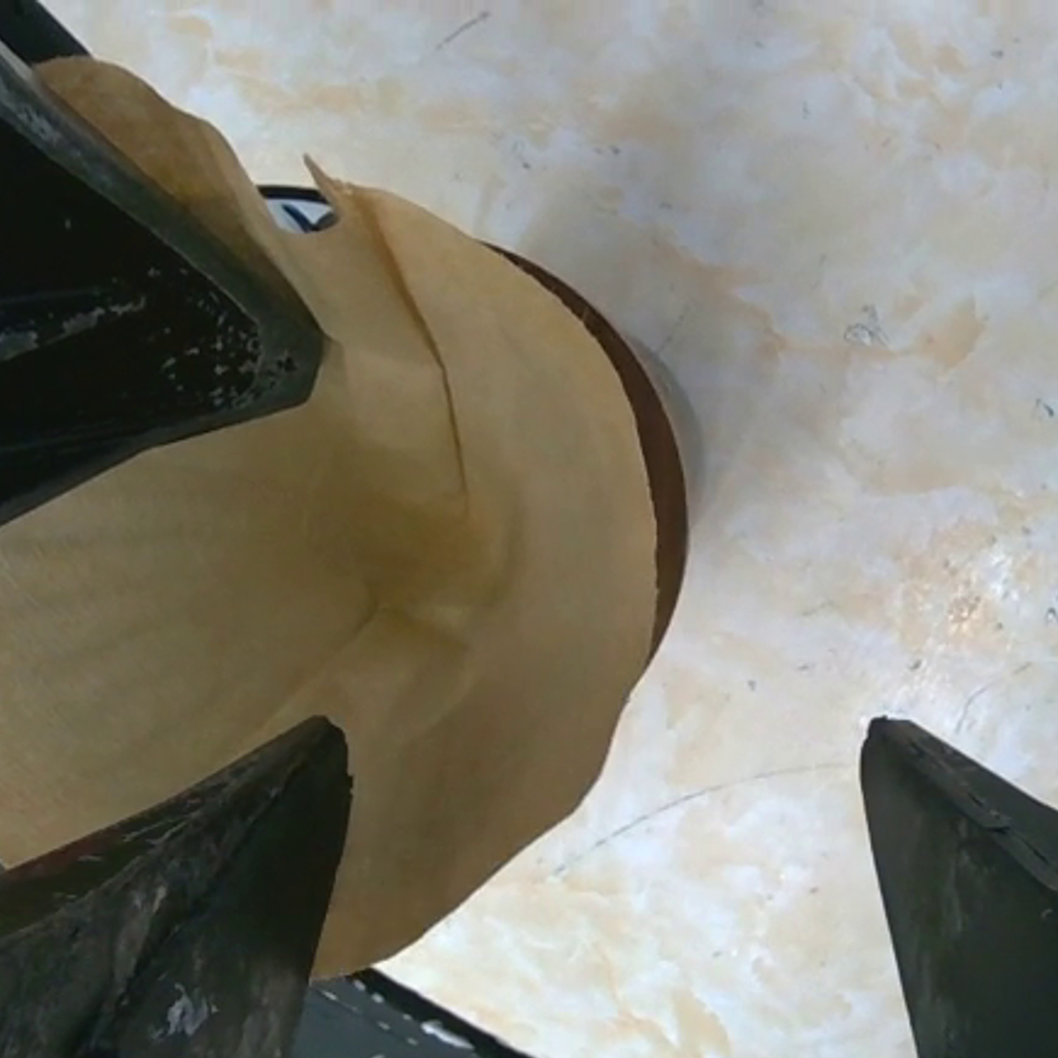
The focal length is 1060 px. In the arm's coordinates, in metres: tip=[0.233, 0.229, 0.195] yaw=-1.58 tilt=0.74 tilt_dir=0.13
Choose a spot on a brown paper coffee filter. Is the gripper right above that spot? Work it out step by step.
Brown paper coffee filter: pixel (47, 643)
Going straight down, the gripper lands at: (689, 578)
Error right in the picture: about -0.080 m
Error up in the picture: about 0.011 m (measured in the arm's xy plane; from this camera angle, the point appears below the landing spot)
Picture right, in the arm's axes = (cos(yaw), sin(yaw)) = (cos(-1.58), sin(-1.58)) = (-0.009, -1.000)
Picture up, in the arm's axes = (-sin(yaw), cos(yaw)) = (1.000, -0.009)
Move = error right * picture right + error up * picture up = -0.080 * (-0.009, -1.000) + 0.011 * (1.000, -0.009) = (0.012, 0.080) m
Target = tip + move = (0.233, 0.229) + (0.012, 0.080) = (0.245, 0.309) m
Length of the move = sqrt(0.012^2 + 0.080^2) = 0.081 m
Lined up (within 0.02 m)? 0.081 >= 0.02, so no
